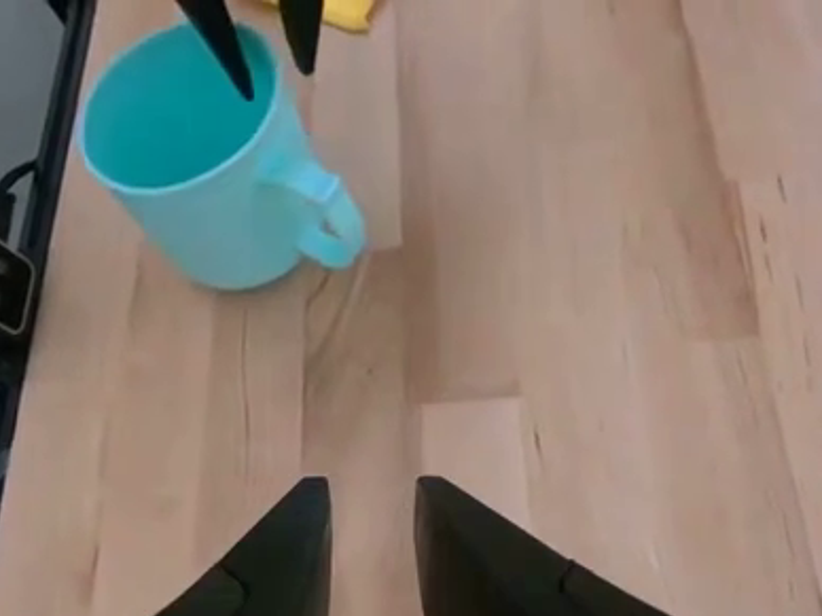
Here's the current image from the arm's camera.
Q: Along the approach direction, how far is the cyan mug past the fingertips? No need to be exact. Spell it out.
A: Twenty-three centimetres
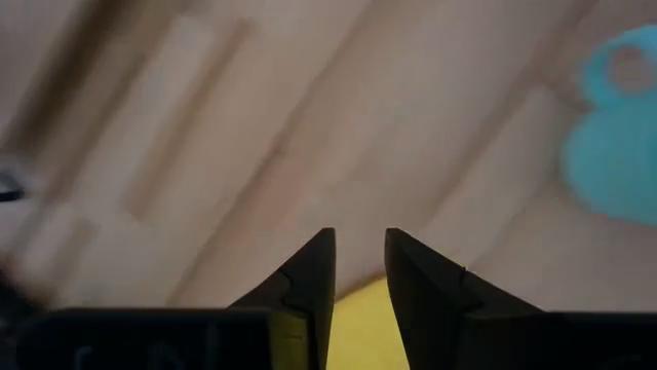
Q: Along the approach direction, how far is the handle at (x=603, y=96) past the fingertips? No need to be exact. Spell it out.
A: Sixteen centimetres
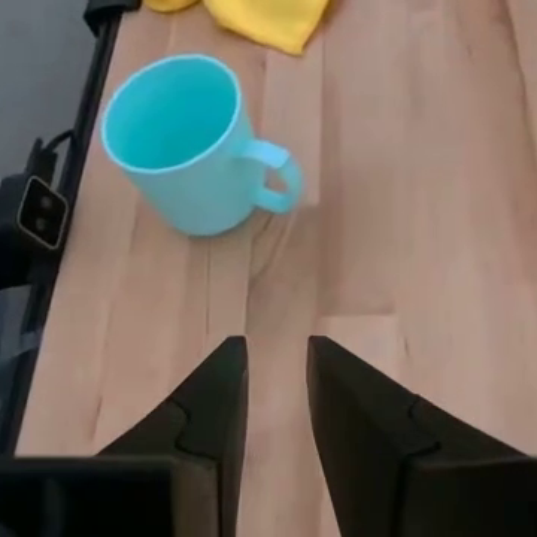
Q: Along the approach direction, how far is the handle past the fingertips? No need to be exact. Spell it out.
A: Seventeen centimetres
